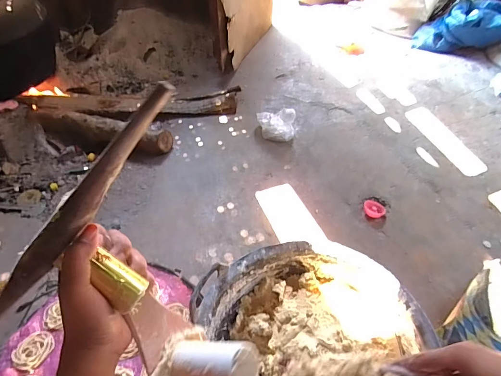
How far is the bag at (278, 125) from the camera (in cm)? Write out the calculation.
Endpoints: (256, 116), (296, 116)
True size ≈ 14.9 cm
Size in the image = 296 - 256 = 40 px
Focal length ≈ 340 px
Distance from the camera = focal length × true size / size in the image = 340 × 14.9 / 40 = 126.7 cm
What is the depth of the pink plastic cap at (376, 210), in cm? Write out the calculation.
Endpoints: (363, 209), (386, 209)
True size ≈ 6.8 cm
Size in the image = 386 - 363 = 23 px
Distance from the camera = focal length × true size / size in the image = 340 × 6.8 / 23 = 100.5 cm
